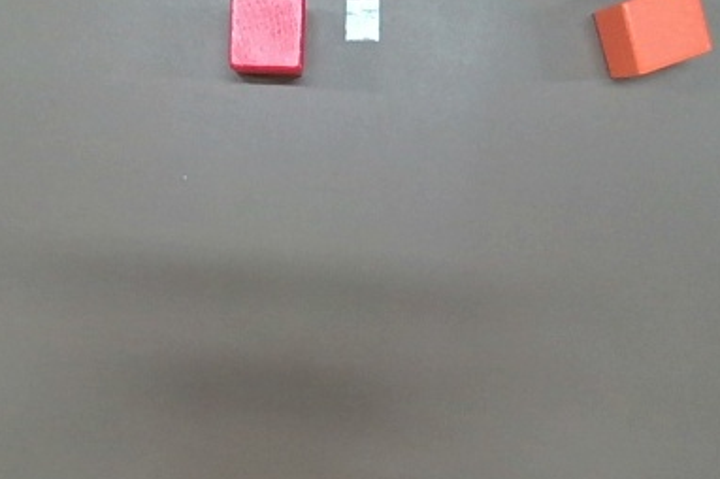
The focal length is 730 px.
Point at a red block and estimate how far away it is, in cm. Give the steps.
Pixel: (264, 19)
Endpoints: (230, 34), (304, 34)
Size in pixels = 304 - 230 = 74 px
Real size ≈ 4.9 cm
Depth = focal length · real size / size in pixels = 730 · 4.9 / 74 = 48.3 cm
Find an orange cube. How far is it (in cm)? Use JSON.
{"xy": [649, 33], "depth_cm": 47.5}
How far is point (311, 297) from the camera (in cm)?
56.4
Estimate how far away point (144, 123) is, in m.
0.544
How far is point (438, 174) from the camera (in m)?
0.545
